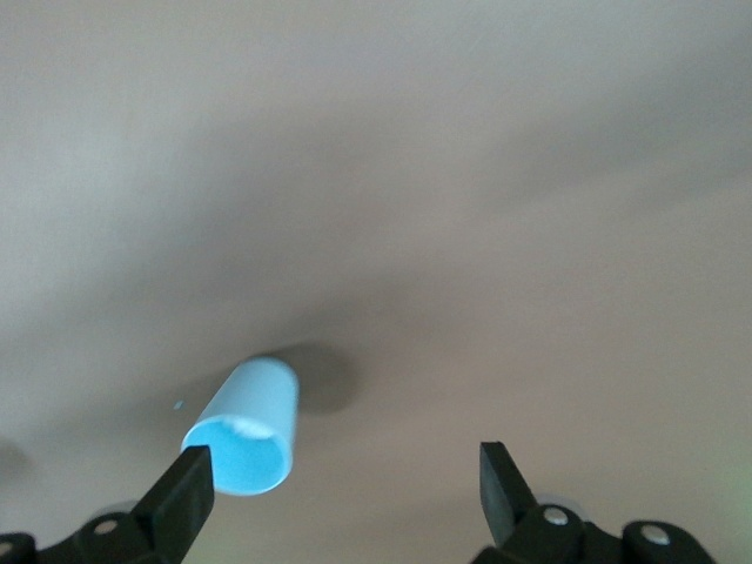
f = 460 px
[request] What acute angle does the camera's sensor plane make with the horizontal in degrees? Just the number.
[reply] 26
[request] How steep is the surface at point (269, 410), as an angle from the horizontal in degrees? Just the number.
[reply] 76
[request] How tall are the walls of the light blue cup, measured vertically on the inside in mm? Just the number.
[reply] 90
